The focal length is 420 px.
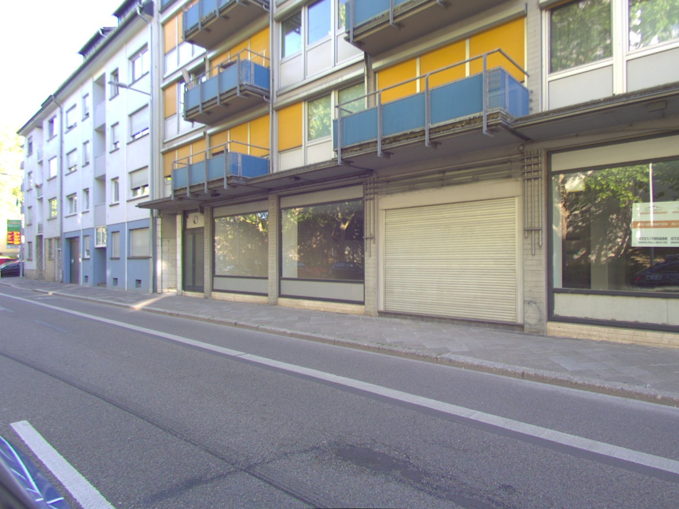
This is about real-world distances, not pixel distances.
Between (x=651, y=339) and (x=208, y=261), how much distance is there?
13707mm

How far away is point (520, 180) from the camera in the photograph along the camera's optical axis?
8.02 metres

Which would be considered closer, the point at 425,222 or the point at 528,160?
the point at 528,160

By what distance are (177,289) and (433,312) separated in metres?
11.9

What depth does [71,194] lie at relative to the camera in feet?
92.5

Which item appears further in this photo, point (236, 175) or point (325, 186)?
point (236, 175)

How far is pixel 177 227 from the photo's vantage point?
17.7 meters

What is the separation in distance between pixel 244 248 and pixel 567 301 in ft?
40.7

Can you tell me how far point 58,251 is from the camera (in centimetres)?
3101

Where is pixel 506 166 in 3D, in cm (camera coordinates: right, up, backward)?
(323, 166, -805)

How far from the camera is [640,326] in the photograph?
6.69 m

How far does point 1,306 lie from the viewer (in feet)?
52.9

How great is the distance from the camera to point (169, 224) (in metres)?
19.0

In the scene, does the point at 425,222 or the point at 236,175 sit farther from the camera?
the point at 236,175

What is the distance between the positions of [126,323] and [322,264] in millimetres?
10003

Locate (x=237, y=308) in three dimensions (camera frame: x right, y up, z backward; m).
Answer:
(-3.10, -1.62, -13.13)

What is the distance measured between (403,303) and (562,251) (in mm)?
3634

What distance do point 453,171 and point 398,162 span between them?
4.19ft

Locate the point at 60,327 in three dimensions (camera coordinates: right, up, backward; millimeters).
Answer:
(-6803, -1732, -10634)

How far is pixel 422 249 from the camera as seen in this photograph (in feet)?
31.4

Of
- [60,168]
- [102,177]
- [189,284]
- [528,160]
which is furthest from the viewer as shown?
[60,168]

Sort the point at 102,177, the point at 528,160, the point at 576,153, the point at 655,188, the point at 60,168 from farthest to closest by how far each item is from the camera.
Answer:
the point at 60,168, the point at 102,177, the point at 655,188, the point at 528,160, the point at 576,153

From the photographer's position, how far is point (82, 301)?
61.7 feet
